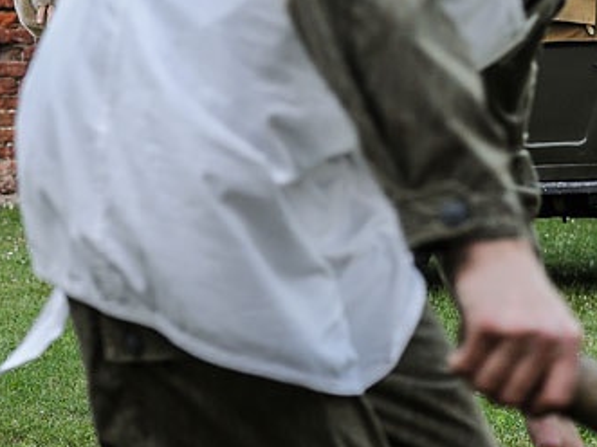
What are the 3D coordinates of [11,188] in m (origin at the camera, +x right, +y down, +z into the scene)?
(-1.99, -0.24, 12.72)

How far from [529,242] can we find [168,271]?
45cm

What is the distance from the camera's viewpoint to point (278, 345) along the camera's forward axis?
2121 millimetres

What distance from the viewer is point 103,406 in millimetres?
2354

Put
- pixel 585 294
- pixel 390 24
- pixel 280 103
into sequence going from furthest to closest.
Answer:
pixel 585 294, pixel 280 103, pixel 390 24

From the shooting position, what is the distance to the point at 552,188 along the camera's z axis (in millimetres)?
9112

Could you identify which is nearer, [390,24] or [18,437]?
[390,24]

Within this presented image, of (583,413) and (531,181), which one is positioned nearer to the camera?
(583,413)

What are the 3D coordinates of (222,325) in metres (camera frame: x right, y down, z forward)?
(-0.09, 0.12, 2.10)

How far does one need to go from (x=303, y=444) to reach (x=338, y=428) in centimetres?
5

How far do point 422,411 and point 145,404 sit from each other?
42 centimetres

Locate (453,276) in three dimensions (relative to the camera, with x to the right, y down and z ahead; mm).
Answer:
(152, 52, 1810)

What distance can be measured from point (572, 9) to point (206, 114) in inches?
284

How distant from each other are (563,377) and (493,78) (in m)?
0.70

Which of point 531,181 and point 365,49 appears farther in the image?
point 531,181

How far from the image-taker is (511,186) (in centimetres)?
180

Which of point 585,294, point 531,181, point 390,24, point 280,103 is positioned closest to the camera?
point 390,24

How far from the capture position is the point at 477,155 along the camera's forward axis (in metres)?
1.75

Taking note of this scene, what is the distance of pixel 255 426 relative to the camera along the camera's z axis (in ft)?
7.37

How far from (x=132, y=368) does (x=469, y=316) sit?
0.63 m

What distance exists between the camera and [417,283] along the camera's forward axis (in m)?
2.37

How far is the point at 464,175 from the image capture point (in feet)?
5.75

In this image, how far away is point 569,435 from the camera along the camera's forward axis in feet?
9.31
